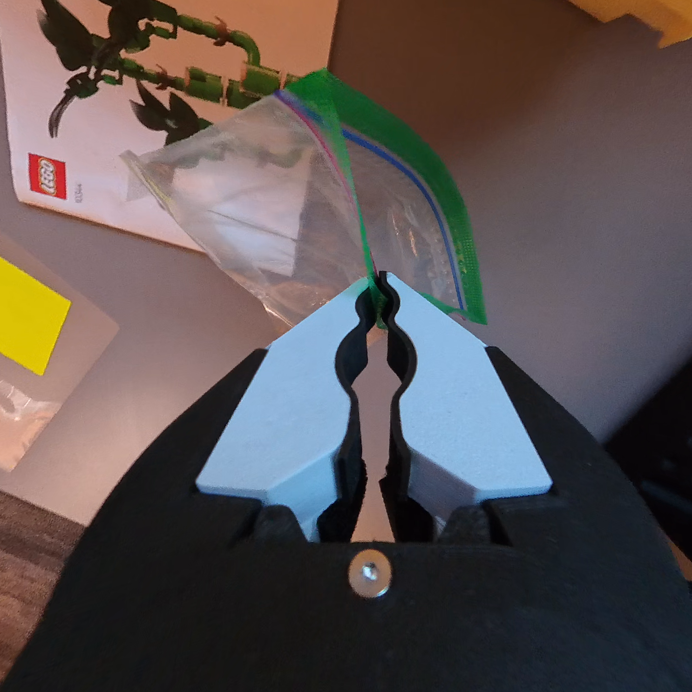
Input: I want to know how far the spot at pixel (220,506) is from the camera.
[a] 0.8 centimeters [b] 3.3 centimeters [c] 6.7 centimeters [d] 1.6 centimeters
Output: [c] 6.7 centimeters
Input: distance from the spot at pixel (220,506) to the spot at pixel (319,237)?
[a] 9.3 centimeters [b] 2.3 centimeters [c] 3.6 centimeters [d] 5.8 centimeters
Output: [a] 9.3 centimeters
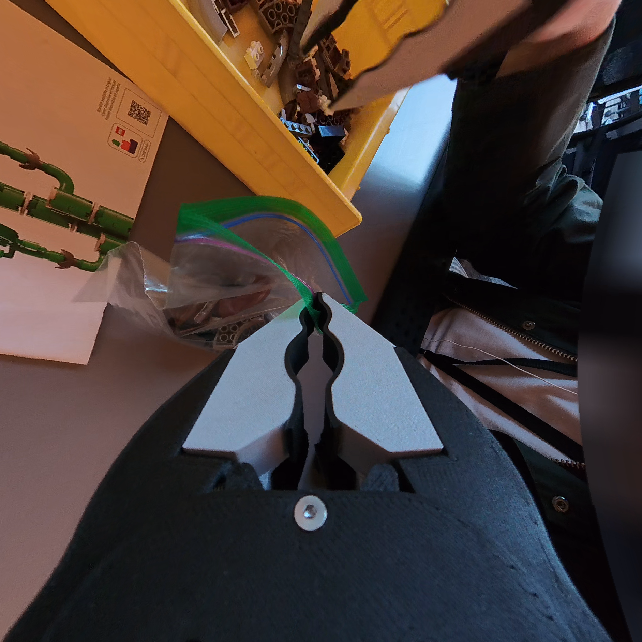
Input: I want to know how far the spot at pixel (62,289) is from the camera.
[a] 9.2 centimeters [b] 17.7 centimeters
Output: [b] 17.7 centimeters
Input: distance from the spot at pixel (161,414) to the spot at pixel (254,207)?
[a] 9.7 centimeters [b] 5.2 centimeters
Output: [a] 9.7 centimeters
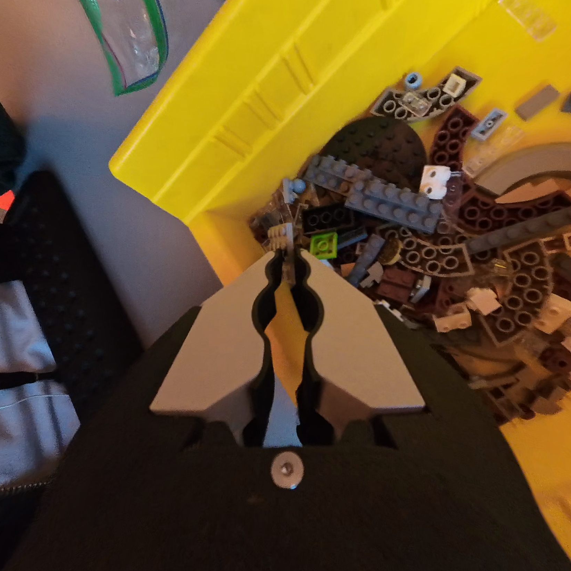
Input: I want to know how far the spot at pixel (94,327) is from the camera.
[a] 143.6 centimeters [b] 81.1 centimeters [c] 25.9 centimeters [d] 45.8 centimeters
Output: [c] 25.9 centimeters
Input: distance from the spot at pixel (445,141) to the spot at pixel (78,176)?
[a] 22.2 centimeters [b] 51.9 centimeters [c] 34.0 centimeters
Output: [c] 34.0 centimeters
